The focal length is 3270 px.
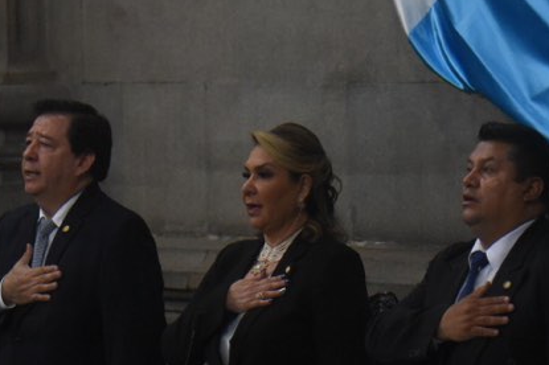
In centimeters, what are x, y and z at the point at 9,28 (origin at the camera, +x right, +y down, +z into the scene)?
(-107, -62, 1324)

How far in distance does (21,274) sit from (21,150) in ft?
11.7

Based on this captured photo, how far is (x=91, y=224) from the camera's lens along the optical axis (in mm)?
9840

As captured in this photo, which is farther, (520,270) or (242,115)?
(242,115)

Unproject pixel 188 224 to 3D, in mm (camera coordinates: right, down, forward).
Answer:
(-333, 161, 12679)

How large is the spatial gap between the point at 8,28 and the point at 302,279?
14.7 ft

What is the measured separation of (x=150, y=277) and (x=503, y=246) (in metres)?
1.51

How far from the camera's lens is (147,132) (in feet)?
42.0

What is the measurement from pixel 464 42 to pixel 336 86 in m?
0.99

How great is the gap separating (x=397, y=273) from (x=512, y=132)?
108 inches

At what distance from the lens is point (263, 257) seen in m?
9.29

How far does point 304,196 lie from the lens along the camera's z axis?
30.2ft

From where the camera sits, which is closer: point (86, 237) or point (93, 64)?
point (86, 237)

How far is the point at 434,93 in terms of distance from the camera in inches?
457

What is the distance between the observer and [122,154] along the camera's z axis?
509 inches

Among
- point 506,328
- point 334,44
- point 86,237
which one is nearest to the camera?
point 506,328

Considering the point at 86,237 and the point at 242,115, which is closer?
the point at 86,237

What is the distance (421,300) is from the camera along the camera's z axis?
893 centimetres

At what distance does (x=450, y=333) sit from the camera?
27.6 feet

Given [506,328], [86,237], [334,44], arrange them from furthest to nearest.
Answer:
[334,44] → [86,237] → [506,328]

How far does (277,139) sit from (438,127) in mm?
2489

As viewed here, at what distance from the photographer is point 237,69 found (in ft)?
40.7

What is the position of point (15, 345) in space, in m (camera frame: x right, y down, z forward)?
(-0.77, 0.49, 9.75)
